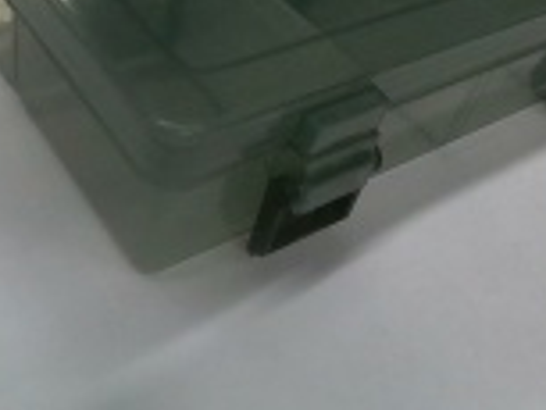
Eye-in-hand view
point (108,229) camera depth (cm):
17.3
point (458,347) depth from viewpoint (cm):
17.9
camera range to point (504,19) (cm):
18.6
point (176,319) depth (cm):
16.4
point (123,251) camera range (cm):
17.1
range point (308,251) to point (412,62) (cm):
4.9
distance between point (458,347) and point (108,229) (cm):
8.0
